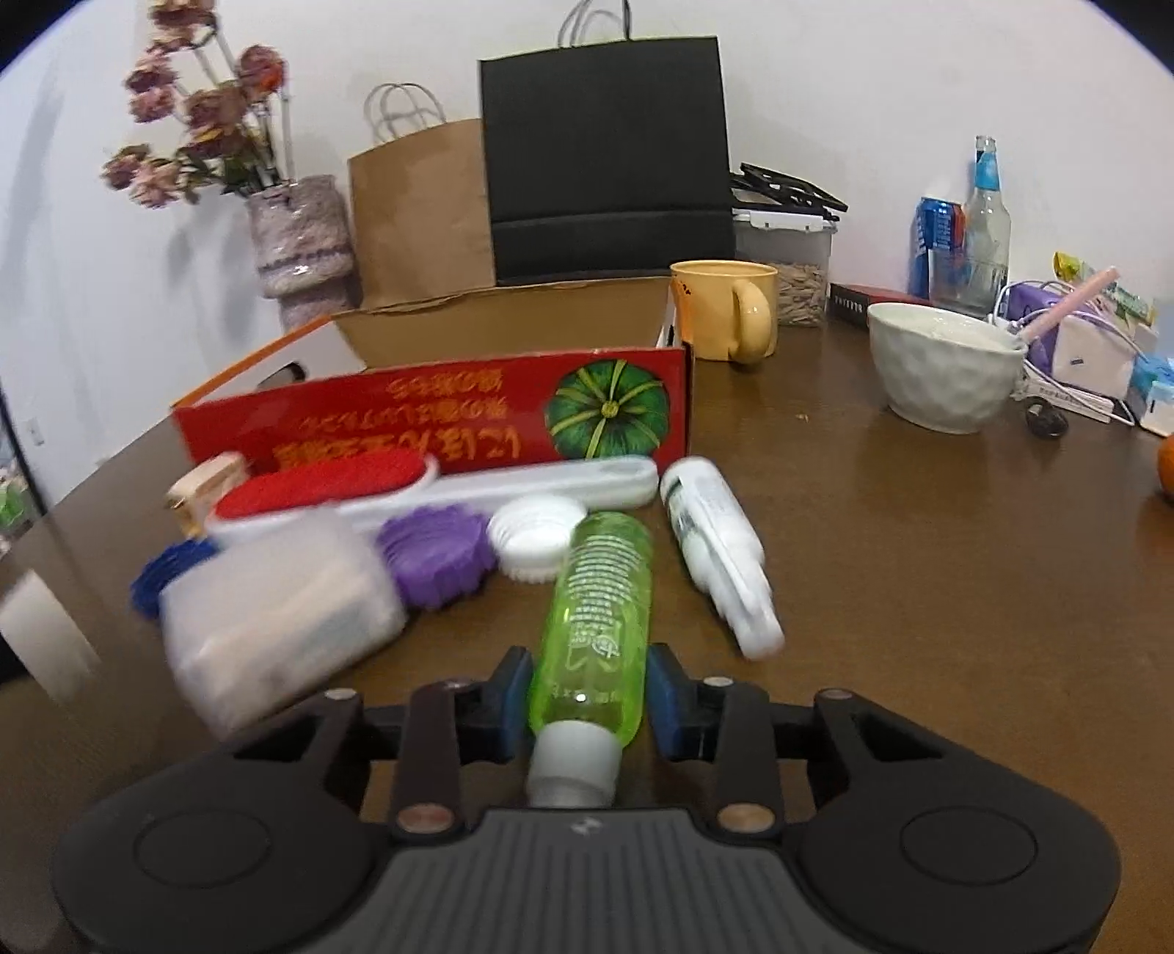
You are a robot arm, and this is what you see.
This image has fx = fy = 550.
With fake shallow focus locked on the nearest part of the scene, which of the yellow mug or the white bottle at (723, 555) would look softer?
A) the yellow mug B) the white bottle

A) the yellow mug

If the camera focused exactly on the white bottle at (723, 555), would the yellow mug be blurred because it lies in front of the focus or behind the focus?
A) behind the focus B) in front of the focus

A) behind the focus

